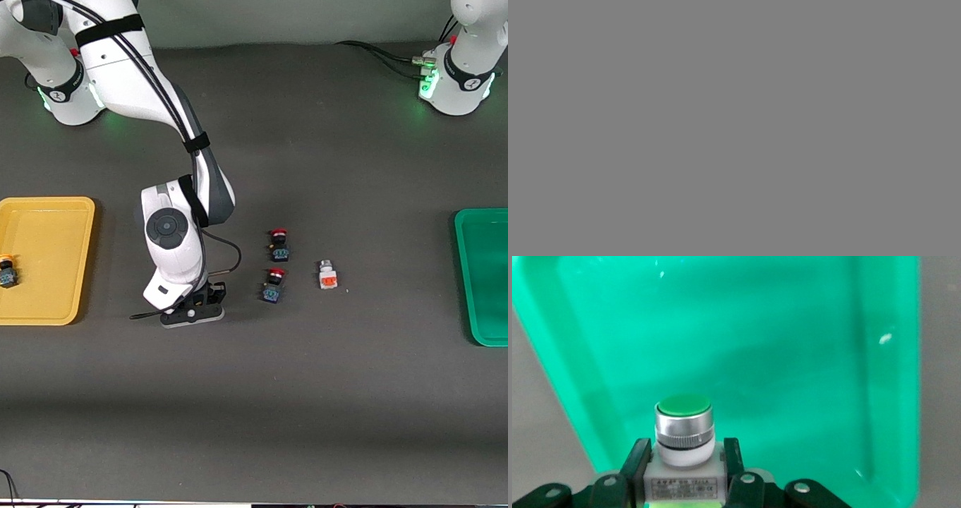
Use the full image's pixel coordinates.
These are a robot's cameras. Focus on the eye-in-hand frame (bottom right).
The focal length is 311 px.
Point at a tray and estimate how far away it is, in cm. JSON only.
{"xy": [769, 277], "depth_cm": 22.8}
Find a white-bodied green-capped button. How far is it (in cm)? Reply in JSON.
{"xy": [683, 425], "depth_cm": 13.5}
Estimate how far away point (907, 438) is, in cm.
25.7
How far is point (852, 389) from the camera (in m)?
0.266
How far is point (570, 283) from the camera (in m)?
0.221
